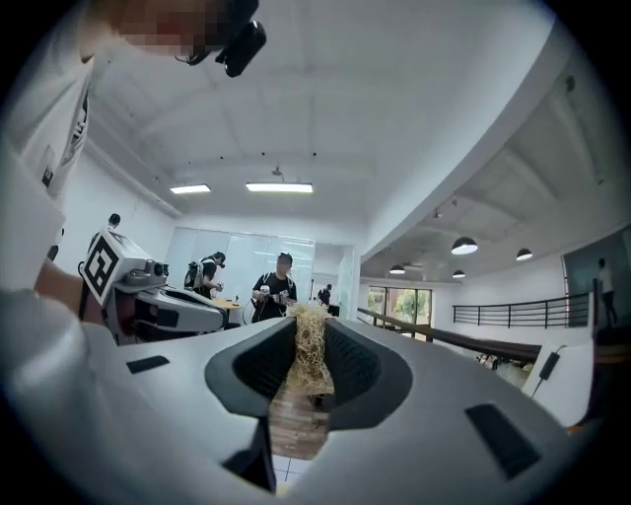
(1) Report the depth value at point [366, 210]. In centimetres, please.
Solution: 327.1cm.
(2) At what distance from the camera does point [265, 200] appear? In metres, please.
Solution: 3.770m.
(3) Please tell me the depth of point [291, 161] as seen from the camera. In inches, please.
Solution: 110.2in.
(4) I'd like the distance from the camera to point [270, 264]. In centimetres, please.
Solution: 329.1cm.
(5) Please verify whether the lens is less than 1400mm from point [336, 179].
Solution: No.
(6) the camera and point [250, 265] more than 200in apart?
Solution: No.
